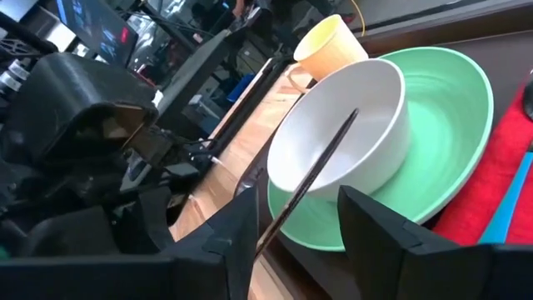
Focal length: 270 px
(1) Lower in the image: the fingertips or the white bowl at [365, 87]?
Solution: The fingertips.
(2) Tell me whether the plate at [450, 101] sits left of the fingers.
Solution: Nope.
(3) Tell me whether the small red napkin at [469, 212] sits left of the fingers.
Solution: Nope.
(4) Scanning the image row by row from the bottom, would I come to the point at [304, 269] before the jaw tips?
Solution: Yep.
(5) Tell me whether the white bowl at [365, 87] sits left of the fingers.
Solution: Nope.
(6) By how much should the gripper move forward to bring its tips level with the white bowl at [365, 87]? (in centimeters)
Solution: Approximately 22.1 centimeters.
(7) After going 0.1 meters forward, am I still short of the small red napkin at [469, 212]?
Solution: Nope.
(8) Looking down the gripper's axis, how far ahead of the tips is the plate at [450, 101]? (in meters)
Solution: Approximately 0.165 meters.
